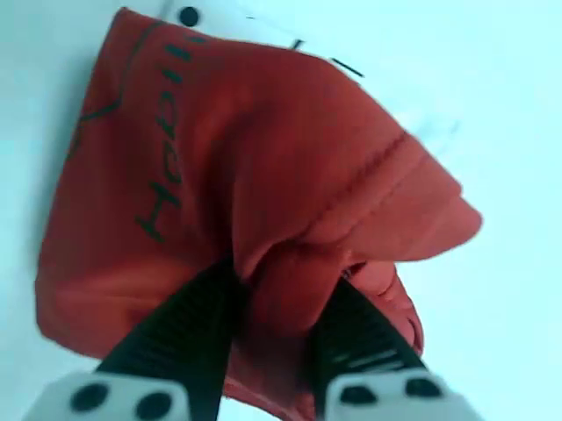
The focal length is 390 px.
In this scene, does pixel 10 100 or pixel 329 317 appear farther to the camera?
pixel 10 100

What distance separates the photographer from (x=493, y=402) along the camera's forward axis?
0.895 feet

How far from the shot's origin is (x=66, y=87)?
0.19m

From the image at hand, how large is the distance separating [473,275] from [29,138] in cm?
26.2

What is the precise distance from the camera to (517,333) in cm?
26.8

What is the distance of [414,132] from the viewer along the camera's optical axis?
19.6 centimetres

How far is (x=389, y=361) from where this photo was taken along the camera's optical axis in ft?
0.28

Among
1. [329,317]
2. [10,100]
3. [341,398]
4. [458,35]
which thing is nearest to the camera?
[341,398]

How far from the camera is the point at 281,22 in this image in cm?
20.2

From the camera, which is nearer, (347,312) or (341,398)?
(341,398)

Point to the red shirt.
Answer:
(262, 158)

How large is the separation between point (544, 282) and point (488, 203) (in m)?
0.07

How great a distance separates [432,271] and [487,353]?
74mm

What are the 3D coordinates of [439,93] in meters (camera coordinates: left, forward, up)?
(-0.085, 0.226, 0.067)

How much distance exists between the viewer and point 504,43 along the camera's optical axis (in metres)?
0.23

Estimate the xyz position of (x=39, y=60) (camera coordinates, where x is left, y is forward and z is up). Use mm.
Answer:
(118, 187, 71)

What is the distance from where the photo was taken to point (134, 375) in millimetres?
80

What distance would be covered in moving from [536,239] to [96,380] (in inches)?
10.57
